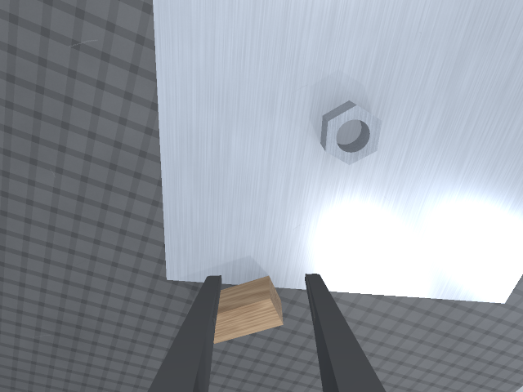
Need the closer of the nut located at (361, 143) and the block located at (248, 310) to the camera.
nut

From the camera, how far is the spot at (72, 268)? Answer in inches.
11.8

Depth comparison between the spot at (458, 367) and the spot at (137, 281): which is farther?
spot at (458, 367)

